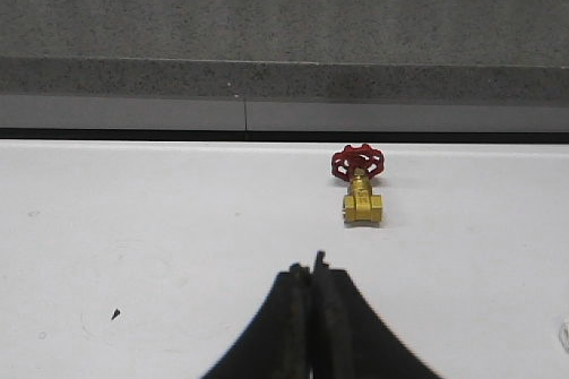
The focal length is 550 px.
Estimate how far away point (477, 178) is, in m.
0.561
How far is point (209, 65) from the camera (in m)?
0.540
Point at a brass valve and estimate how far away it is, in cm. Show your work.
Location: (356, 164)
Edge pixels: (358, 147), (358, 221)
Apparent span = 221 - 147 = 74 px
Real span ≈ 7.2 cm
Depth = focal length × real span / apparent span = 550 × 7.2 / 74 = 53.5 cm
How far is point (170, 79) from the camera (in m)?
0.551
